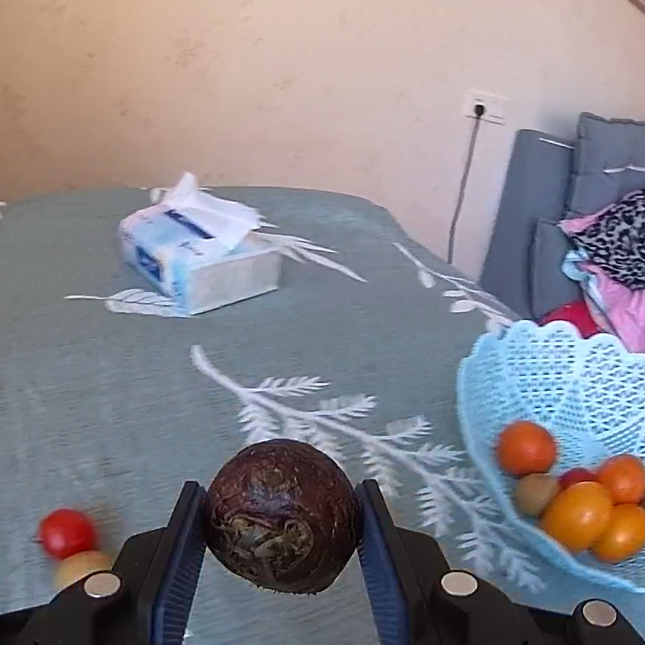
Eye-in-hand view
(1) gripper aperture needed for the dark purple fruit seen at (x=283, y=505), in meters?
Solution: Approximately 0.034 m.
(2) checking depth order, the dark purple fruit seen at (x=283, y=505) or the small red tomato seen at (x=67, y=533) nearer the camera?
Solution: The dark purple fruit.
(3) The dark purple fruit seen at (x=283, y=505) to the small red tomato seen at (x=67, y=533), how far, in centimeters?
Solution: Approximately 13.9 cm.
